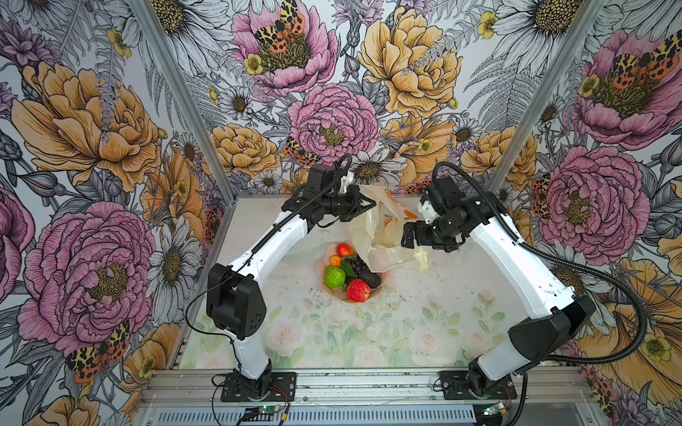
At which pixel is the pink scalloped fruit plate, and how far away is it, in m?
(324, 262), 0.967 m
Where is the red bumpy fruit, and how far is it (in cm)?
(357, 290), 83.5 cm
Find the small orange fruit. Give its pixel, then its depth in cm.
(335, 261), 94.7 cm
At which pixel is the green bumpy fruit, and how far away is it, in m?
(335, 277), 0.879 m
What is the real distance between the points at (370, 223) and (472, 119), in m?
0.60
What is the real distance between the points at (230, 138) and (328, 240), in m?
0.56
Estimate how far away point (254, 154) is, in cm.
112.2
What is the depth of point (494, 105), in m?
0.97
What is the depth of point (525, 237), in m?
1.03
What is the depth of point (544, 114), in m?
0.94
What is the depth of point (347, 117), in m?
1.00
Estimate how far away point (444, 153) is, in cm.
112.1
